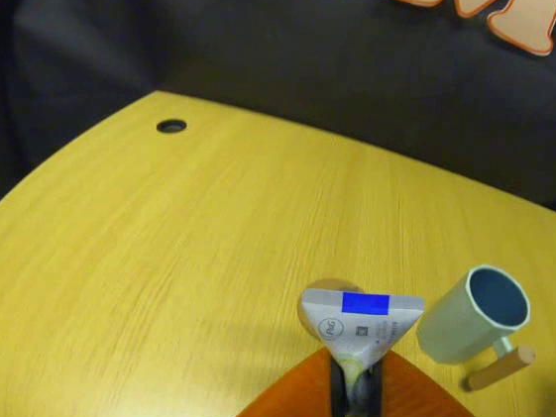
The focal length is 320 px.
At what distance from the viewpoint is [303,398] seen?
3.46 inches

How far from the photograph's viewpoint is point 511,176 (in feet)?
1.685

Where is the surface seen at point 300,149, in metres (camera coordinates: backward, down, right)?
(-0.539, -0.116, 0.036)

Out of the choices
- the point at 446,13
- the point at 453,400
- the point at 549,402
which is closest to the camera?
the point at 453,400

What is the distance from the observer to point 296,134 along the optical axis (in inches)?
22.85

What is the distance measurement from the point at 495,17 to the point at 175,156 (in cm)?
55.9

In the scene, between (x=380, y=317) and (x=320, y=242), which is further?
(x=320, y=242)

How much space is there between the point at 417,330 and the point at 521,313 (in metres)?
0.111

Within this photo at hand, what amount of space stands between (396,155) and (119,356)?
58.3 centimetres

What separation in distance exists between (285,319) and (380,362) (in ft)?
0.593

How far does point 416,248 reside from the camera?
1.262ft

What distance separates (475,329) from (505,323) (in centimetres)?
4.5

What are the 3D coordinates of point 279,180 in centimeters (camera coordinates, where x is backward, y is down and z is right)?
(-45.6, -4.5, 0.2)

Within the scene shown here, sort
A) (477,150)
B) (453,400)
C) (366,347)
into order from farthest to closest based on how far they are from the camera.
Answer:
(477,150) → (366,347) → (453,400)

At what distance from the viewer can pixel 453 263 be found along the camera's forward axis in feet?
1.214

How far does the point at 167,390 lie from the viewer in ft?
0.690

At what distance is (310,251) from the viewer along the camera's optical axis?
35.6cm

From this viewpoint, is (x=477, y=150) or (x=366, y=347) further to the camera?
(x=477, y=150)

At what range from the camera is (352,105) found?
525 mm

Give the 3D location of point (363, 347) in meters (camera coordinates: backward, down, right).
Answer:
(-0.106, 0.060, 0.030)

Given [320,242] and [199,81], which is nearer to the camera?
[320,242]

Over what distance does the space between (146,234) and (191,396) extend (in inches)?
7.86

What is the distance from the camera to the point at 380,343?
0.106 meters
